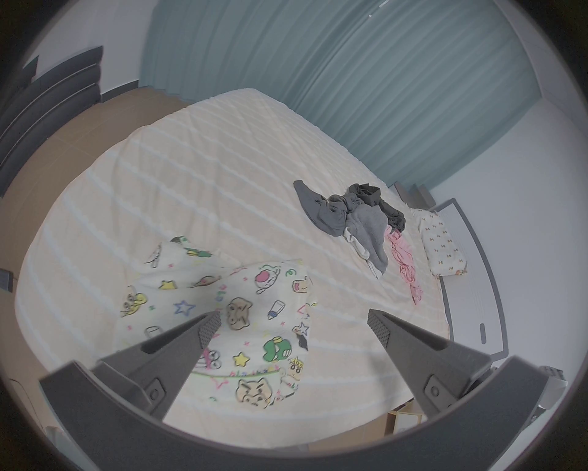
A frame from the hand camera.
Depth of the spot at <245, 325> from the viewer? 21.4 cm
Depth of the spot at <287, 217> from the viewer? 41.4 cm
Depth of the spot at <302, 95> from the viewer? 100.8 cm
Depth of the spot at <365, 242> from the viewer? 47.8 cm
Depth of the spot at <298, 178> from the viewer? 52.6 cm
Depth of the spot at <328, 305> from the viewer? 35.4 cm
